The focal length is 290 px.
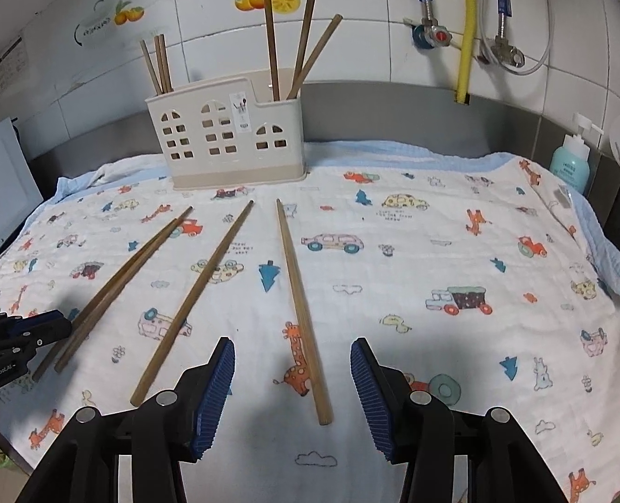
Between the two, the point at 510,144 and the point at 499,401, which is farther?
the point at 510,144

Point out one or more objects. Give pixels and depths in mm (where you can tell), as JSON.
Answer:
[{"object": "holder", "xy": [226, 139], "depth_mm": 319}, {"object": "soap bottle", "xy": [571, 162]}]

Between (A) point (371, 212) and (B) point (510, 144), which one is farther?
(B) point (510, 144)

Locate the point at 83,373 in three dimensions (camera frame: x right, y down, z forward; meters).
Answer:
(-0.179, 0.094, 0.157)

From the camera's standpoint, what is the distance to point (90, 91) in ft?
1.221

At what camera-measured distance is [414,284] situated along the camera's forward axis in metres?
0.216

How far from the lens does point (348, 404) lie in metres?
0.147

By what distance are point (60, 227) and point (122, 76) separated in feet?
0.973

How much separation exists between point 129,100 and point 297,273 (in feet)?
1.570

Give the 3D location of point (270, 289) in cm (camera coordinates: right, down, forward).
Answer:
(-3.1, 2.9, 21.9)

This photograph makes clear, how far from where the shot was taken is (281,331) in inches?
7.49

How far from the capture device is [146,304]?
0.699 feet

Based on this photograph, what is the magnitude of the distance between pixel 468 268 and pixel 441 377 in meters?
0.112

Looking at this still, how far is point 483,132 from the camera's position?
40.3 cm

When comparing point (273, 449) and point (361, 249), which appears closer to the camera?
point (273, 449)

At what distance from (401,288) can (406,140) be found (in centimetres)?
32.0

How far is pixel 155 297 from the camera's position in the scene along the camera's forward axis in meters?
0.219

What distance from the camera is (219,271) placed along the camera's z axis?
238 mm
